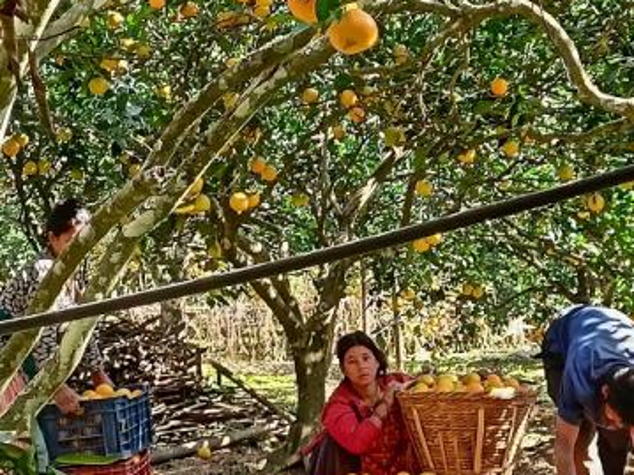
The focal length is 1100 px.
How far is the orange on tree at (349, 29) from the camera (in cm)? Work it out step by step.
Edge pixels: (369, 14), (337, 51)
Real size: about 9.5 cm
Size in the image = sqrt((369 - 337)^2 + (51 - 14)^2) = 49 px
Distance = focal length * real size / size in the image = 1100 * 9.5 / 49 = 213.3 cm
